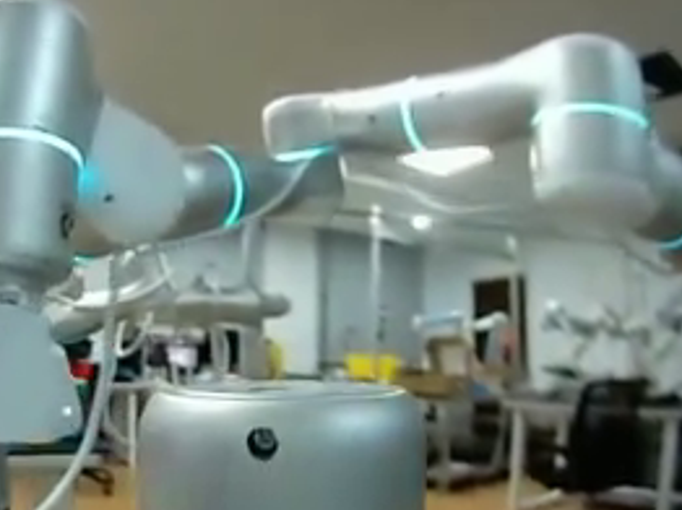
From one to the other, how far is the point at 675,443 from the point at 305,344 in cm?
324.7

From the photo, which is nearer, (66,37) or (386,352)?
(66,37)

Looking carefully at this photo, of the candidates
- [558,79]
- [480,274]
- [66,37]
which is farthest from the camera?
[480,274]

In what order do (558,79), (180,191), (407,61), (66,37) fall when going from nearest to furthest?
(66,37) < (180,191) < (558,79) < (407,61)

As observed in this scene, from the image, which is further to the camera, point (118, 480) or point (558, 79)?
point (118, 480)

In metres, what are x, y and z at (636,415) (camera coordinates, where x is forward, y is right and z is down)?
(2.297, 1.434, 0.718)

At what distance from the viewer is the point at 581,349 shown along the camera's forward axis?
3.281 metres

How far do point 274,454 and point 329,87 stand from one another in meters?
3.381

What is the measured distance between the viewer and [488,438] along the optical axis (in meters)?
4.259

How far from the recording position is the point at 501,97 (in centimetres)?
53.4

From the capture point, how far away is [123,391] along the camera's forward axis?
13.922 feet

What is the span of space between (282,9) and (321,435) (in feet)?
8.942

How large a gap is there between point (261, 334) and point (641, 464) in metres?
1.975

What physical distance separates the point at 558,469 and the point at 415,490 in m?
2.804

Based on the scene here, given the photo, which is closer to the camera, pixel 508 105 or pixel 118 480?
pixel 508 105

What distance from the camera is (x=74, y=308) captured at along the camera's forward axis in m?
1.316

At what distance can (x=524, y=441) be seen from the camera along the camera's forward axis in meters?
3.096

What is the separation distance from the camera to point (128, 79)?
3069 millimetres

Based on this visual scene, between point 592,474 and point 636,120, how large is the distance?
2.262 metres

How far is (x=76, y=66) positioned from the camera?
0.317 metres

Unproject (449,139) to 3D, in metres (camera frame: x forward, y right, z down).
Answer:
(0.608, 0.122, -0.132)

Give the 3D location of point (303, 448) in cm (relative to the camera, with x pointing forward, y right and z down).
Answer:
(7.2, -0.5, 2.6)

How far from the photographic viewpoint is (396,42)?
2775 millimetres
